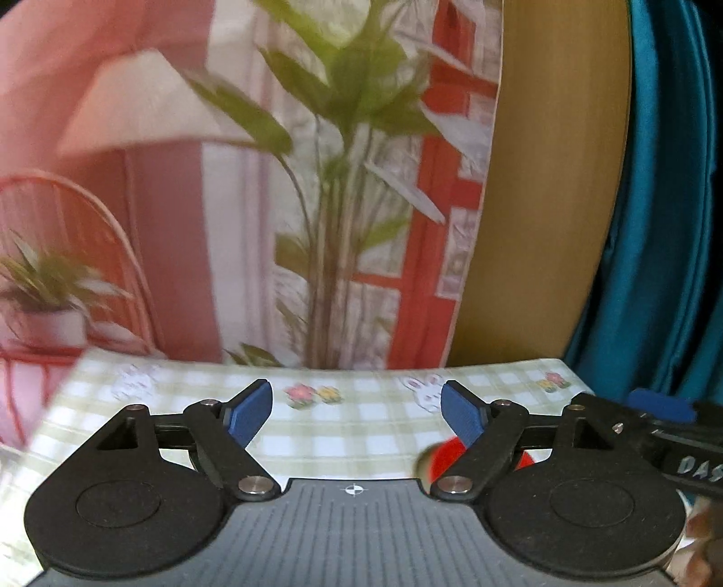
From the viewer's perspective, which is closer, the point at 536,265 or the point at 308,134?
the point at 308,134

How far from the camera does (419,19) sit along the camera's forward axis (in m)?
0.321

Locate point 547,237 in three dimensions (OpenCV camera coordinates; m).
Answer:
(0.355, -0.122, 0.540)

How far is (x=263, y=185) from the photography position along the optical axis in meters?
0.409

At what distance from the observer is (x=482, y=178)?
45.2 cm

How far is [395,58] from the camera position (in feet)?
1.143

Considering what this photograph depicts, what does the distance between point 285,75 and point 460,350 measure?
1.806 feet

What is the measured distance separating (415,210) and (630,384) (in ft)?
1.857

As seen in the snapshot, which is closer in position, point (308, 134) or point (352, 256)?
point (308, 134)

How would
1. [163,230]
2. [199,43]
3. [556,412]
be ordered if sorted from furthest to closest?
[556,412] > [163,230] > [199,43]

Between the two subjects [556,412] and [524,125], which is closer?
[524,125]

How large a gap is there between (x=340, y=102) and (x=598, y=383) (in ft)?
2.341

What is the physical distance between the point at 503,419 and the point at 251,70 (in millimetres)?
429

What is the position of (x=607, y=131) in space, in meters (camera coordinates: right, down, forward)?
(0.471, -0.321, 0.431)

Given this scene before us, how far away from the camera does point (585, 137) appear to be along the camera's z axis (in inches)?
17.44

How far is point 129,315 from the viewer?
47.6cm

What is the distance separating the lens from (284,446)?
1.290 ft

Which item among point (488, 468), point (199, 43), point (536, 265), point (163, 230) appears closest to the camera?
point (488, 468)

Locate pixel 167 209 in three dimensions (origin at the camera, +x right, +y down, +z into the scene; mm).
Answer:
(-253, -128, 392)

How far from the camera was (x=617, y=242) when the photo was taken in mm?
512

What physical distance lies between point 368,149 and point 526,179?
0.283 meters

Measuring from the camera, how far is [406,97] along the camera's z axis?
38.0 centimetres

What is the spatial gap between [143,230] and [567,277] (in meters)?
0.742
